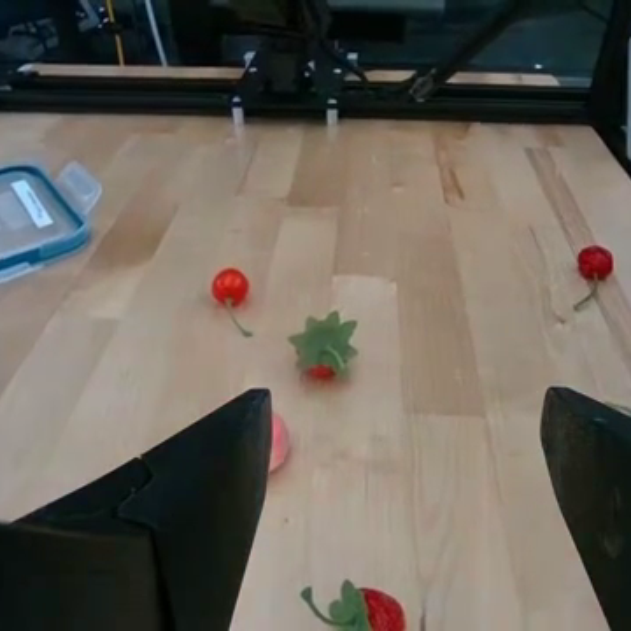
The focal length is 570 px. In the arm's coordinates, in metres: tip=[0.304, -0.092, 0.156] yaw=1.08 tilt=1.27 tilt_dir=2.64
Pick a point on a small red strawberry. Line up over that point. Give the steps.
Small red strawberry: at (377, 607)
Going straight down, the gripper lands: below the picture
Error right in the picture ~ 0.010 m
Error up in the picture ~ 0.036 m
Picture right, in the arm's axes = (cos(yaw), sin(yaw)) = (cos(1.08), sin(1.08)) = (0.471, 0.882)
Picture up, in the arm's axes = (-sin(yaw), cos(yaw)) = (-0.882, 0.471)
Move = error right * picture right + error up * picture up = 0.010 * (0.471, 0.882) + 0.036 * (-0.882, 0.471) = (-0.027, 0.026) m
New position = tip + move = (0.304, -0.092) + (-0.027, 0.026) = (0.277, -0.066) m
Length of the move = sqrt((-0.027)**2 + 0.026**2) = 0.037 m
Lined up before moving (within 0.02 m)? 0.037 >= 0.02, so no
